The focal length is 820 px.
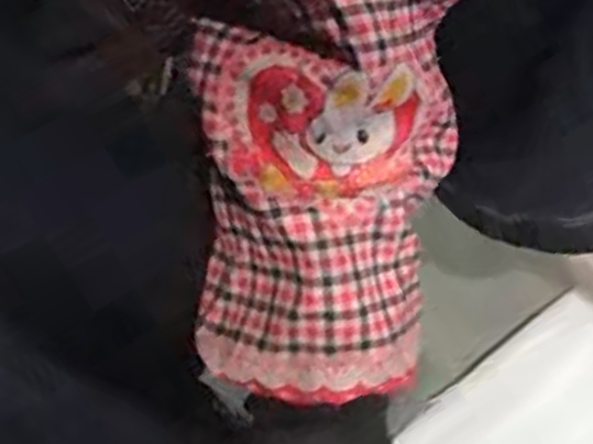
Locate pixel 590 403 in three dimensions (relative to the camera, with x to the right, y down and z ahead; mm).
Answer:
(209, 129, 563)

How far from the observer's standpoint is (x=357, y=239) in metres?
0.316

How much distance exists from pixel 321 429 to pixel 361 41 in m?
0.153

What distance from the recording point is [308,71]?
0.297 meters

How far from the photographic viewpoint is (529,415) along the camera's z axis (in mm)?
570

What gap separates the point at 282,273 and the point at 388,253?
4.3 cm

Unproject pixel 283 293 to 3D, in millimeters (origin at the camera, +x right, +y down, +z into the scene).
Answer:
(-3, 27, 319)

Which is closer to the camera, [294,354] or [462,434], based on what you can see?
[294,354]

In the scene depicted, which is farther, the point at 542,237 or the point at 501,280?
the point at 501,280

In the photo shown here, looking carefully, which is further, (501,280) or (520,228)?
(501,280)

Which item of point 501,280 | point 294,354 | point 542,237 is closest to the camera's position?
point 294,354

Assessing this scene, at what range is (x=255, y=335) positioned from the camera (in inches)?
12.81

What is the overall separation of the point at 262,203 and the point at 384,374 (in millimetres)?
83

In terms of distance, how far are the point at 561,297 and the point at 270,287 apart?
0.329m

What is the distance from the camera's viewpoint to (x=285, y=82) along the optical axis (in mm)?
302

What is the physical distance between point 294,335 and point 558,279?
33.2 cm

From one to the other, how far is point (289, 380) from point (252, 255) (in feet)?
0.165

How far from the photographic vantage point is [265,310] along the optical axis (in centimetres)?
32.5

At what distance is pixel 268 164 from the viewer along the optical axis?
0.319 meters

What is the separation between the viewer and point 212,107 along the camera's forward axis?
1.020ft

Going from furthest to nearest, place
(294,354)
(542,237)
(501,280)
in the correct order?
(501,280)
(542,237)
(294,354)

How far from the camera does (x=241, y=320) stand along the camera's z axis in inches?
13.09

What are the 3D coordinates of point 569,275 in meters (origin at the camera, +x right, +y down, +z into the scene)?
(0.202, 0.039, 0.584)
